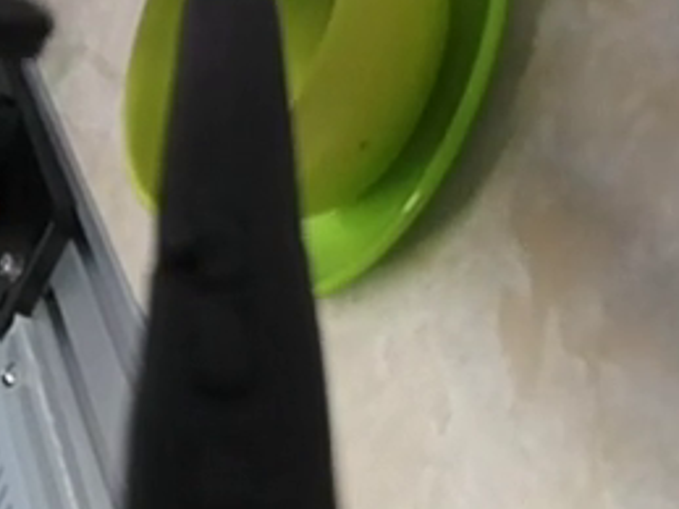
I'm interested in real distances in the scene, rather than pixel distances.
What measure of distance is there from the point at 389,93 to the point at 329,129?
0.061 feet

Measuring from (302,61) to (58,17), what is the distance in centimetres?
27.2

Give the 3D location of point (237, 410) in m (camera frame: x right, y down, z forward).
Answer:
(-0.006, 0.009, 0.076)

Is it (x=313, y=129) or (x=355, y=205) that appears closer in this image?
(x=313, y=129)

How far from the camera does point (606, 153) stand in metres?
0.300

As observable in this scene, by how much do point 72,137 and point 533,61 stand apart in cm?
28.9

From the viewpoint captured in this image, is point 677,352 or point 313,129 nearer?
point 677,352

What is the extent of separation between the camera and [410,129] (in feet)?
1.105

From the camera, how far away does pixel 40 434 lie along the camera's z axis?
0.506m

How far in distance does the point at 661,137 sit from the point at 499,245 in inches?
2.06

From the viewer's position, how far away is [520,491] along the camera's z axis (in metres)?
0.294

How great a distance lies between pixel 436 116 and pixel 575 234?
0.181ft

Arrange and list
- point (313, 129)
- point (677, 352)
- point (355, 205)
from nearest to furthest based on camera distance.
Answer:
point (677, 352) → point (313, 129) → point (355, 205)

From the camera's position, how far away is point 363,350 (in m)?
0.355

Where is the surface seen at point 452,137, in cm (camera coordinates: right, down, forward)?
(2.7, -2.8, 32.0)

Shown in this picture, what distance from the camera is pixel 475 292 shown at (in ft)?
1.063

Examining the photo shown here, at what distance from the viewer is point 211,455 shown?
72 mm

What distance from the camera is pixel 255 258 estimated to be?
9.3 centimetres

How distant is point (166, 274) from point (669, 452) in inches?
7.56

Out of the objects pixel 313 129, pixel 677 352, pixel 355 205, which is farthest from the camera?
pixel 355 205

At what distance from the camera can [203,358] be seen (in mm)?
82

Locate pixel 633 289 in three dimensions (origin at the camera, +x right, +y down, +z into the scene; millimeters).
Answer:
(62, 8, 282)
